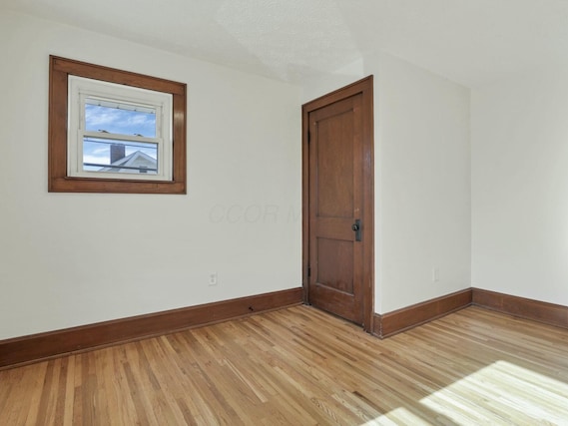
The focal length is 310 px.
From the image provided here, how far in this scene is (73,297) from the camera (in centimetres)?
236

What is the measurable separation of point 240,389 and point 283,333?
2.98ft

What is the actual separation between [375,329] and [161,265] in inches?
78.4

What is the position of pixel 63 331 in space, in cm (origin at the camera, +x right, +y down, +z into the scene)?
(-168, 90, 231)

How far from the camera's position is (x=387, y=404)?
5.96 feet

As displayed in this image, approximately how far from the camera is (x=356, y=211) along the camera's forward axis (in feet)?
9.95

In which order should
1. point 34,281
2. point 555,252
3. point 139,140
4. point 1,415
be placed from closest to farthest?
point 1,415, point 34,281, point 139,140, point 555,252

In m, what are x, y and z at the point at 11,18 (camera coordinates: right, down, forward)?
(-1.94, -1.38, 2.14)

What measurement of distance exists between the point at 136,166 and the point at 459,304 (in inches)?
143

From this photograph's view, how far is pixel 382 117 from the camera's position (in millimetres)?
2800

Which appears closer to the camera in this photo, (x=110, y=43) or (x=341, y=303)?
(x=110, y=43)

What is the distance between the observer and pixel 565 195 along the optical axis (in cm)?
310

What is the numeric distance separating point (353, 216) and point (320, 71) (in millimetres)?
1535

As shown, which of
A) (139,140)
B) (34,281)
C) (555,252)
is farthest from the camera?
(555,252)

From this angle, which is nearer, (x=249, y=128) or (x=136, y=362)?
(x=136, y=362)

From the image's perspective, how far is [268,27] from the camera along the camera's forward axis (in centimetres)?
242

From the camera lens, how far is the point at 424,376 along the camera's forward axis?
212cm

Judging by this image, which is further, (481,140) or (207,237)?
(481,140)

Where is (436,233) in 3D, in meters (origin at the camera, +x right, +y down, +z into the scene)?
(1.60, 0.22, 3.34)

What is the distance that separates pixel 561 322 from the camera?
3051mm

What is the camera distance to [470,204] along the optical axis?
3.78 meters

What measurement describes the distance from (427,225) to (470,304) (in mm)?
1253

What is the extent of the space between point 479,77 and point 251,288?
3.31m
